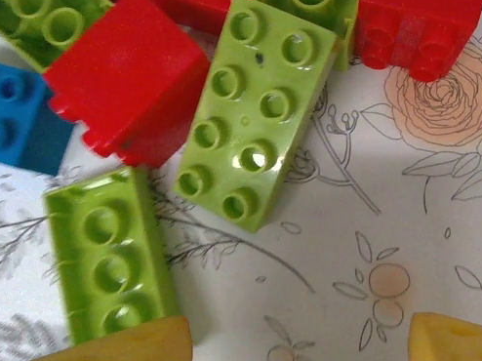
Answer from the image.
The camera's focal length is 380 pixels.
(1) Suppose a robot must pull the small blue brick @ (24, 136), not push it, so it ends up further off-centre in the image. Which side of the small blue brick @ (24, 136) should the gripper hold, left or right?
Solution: Left.
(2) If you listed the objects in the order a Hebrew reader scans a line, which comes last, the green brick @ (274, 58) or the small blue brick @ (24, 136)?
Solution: The small blue brick.
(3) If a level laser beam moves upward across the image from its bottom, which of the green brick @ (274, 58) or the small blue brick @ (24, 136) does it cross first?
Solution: The small blue brick.
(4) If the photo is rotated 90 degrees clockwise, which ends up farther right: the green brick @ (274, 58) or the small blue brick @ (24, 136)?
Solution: The green brick.
